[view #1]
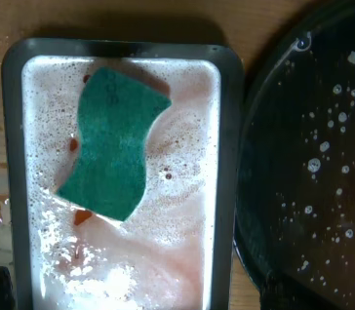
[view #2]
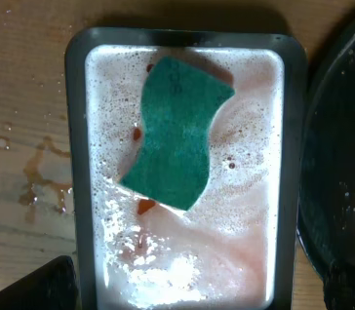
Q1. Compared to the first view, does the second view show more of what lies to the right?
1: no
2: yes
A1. 1: no

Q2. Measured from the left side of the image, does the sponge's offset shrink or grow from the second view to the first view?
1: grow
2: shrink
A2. 2: shrink

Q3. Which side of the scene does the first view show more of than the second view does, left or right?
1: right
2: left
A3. 1: right

